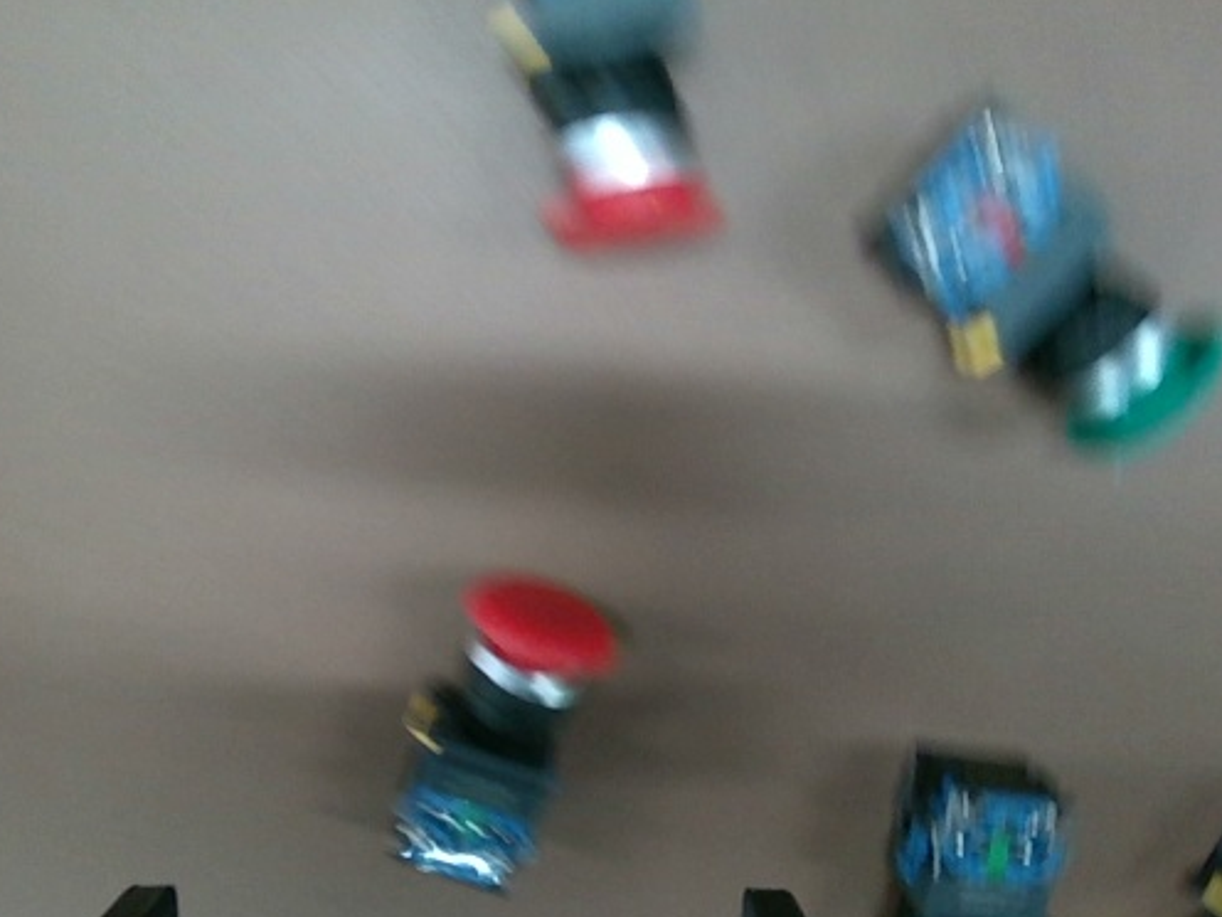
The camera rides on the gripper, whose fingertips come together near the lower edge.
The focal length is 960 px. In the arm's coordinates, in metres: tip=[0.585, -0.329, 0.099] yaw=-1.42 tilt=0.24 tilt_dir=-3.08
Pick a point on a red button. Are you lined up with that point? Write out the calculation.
Red button: at (540, 624)
Going straight down, the gripper lands at: (487, 696)
Gap right in the picture ~ 0.014 m
Gap up in the picture ~ 0.015 m
Picture right, in the arm's axes = (cos(yaw), sin(yaw)) = (cos(-1.42), sin(-1.42)) = (0.150, -0.989)
Picture up, in the arm's axes = (-sin(yaw), cos(yaw)) = (0.989, 0.150)
Move = gap right * picture right + gap up * picture up = 0.014 * (0.150, -0.989) + 0.015 * (0.989, 0.150) = (0.017, -0.012) m
Goal = tip + move = (0.585, -0.329) + (0.017, -0.012) = (0.602, -0.341) m
Length of the move = sqrt(0.017**2 + (-0.012)**2) = 0.021 m
Lined up (within 0.02 m)? 0.021 >= 0.02, so no
